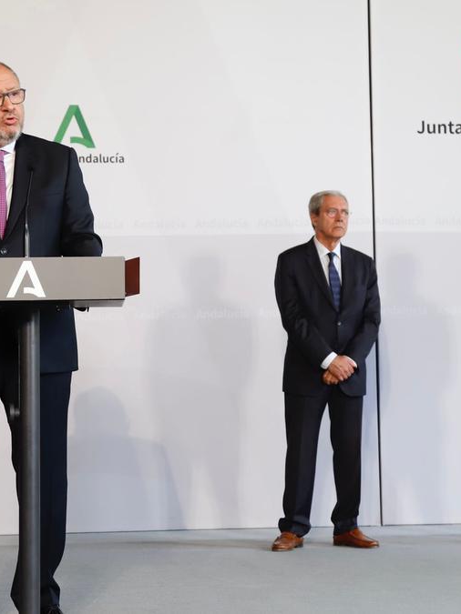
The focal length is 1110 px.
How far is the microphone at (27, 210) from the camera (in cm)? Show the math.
Edge pixels: (30, 174), (29, 257)
True span across the line of sight ≈ 20.6 cm
Span in the image = √((30 - 29)² + (257 - 174)²) = 83 px
Depth = focal length × true span / span in the image = 1110 × 20.6 / 83 = 275.5 cm
